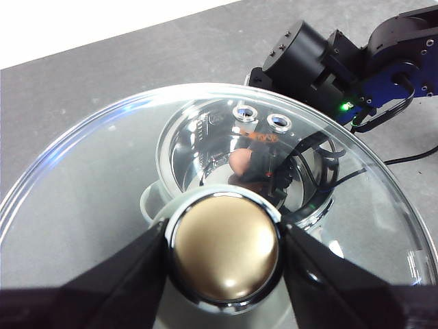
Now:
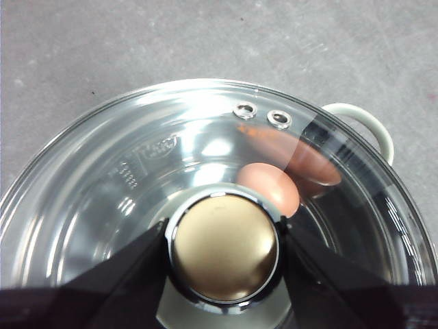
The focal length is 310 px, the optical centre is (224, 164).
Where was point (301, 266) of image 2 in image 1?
on the gripper
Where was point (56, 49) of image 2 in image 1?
[158, 82]
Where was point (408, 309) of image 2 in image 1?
on the gripper
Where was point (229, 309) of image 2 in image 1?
moved
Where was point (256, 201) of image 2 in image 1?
moved
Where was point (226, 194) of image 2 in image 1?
moved
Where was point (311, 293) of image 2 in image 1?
on the gripper
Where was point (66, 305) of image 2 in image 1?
on the gripper
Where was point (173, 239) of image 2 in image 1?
moved
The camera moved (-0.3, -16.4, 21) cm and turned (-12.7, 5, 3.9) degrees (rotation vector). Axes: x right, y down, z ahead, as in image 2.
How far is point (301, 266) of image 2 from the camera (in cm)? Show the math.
In image 1: it moves with the camera, so can't triangulate
Estimated depth ≈ 9.7 cm
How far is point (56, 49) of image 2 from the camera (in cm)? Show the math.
In image 1: (158, 82)
Lens distortion: small
With the camera's turn undone = (158, 82) rotated by (12.7, -5, -3.9) degrees = (113, 6)
Parallax in x = 113 − 56 = 57 px
Pixels from centre = 113 − 224 = -111 px
Depth = (focal length × move right − pixels from centre × move ahead) / parallax = (310 × (-0.3) − (-111) × 21) / 57 = (-93 − (-2331)) / 57 = 2238 / 57 = 39.3 cm
